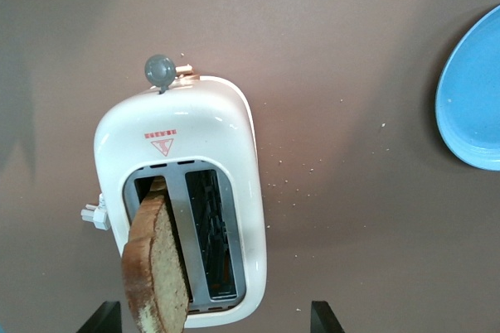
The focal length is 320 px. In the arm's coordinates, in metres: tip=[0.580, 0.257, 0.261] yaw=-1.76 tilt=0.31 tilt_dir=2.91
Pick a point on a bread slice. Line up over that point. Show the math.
Bread slice: at (152, 270)
Going straight down, the gripper lands at: (225, 211)
Error right in the picture ≈ -0.047 m
Error up in the picture ≈ -0.013 m
Picture right, in the arm's axes = (cos(yaw), sin(yaw)) = (cos(-1.76), sin(-1.76)) = (-0.188, -0.982)
Picture up, in the arm's axes = (-sin(yaw), cos(yaw)) = (0.982, -0.188)
Move = error right × picture right + error up × picture up = -0.047 × (-0.188, -0.982) + (-0.013) × (0.982, -0.188) = (-0.004, 0.049) m
Goal = tip + move = (0.580, 0.257) + (-0.004, 0.049) = (0.576, 0.306) m
Distance to move = √((-0.004)² + 0.049²) = 0.049 m
Lined up before the move (within 0.02 m)? 0.049 ≥ 0.02, so no
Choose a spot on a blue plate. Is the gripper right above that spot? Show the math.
Blue plate: at (468, 98)
Going straight down, the gripper lands at: (225, 211)
Error right in the picture ≈ 0.287 m
Error up in the picture ≈ 0.066 m
Picture right, in the arm's axes = (cos(yaw), sin(yaw)) = (cos(-1.76), sin(-1.76)) = (-0.188, -0.982)
Picture up, in the arm's axes = (-sin(yaw), cos(yaw)) = (0.982, -0.188)
Move = error right × picture right + error up × picture up = 0.287 × (-0.188, -0.982) + 0.066 × (0.982, -0.188) = (0.011, -0.294) m
Goal = tip + move = (0.580, 0.257) + (0.011, -0.294) = (0.591, -0.037) m
Distance to move = √(0.011² + (-0.294)²) = 0.294 m
Lined up (within 0.02 m)? 0.294 ≥ 0.02, so no
